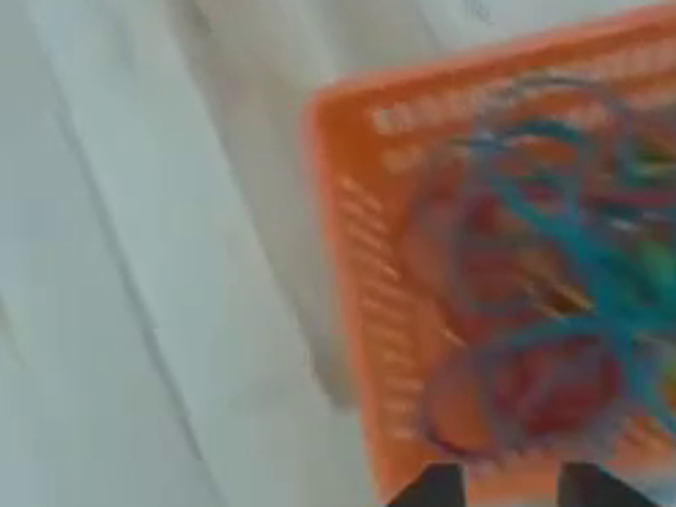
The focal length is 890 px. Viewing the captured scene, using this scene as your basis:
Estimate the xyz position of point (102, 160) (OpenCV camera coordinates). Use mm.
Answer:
(-77, -30, 311)

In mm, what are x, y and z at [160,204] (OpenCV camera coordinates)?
(-57, -15, 304)

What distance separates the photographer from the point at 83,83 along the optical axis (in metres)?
0.32

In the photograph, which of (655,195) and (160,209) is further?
(160,209)

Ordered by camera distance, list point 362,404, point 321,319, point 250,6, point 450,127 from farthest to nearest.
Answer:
point 250,6, point 321,319, point 450,127, point 362,404

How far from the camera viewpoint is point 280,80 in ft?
1.00

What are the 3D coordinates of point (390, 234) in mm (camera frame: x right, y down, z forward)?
(17, -5, 275)

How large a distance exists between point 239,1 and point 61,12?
6.2 centimetres

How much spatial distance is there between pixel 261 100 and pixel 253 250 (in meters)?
0.05

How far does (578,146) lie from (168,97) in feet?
0.45

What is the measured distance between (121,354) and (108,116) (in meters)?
0.08

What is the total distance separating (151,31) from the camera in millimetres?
317

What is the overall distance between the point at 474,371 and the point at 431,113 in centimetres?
7.9

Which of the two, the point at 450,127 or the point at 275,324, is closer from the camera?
the point at 450,127

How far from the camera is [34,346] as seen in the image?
11.85 inches

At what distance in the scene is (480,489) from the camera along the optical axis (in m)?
0.22

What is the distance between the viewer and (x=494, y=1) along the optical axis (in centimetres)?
29.9

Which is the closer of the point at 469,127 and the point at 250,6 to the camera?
the point at 469,127

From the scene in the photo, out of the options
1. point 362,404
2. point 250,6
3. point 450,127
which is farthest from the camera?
point 250,6

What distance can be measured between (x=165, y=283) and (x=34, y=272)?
4.5 cm

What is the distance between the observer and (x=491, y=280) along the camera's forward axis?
0.896 ft

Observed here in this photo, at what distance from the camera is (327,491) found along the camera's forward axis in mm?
275

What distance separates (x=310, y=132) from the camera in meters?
0.24
